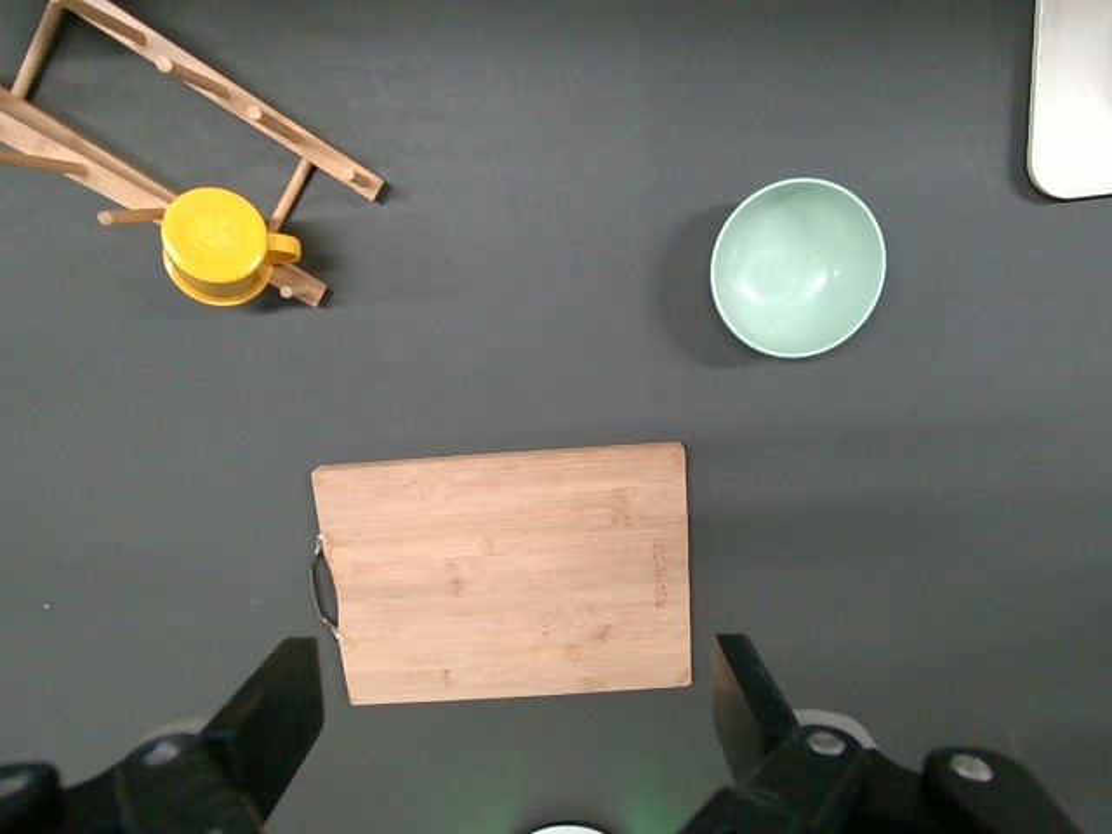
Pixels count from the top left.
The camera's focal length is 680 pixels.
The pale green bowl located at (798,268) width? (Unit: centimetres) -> 13.4
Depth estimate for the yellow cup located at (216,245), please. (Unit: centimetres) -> 46.0
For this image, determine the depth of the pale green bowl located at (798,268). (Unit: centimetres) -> 55.3
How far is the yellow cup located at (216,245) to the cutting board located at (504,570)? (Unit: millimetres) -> 352
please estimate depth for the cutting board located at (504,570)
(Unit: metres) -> 0.615
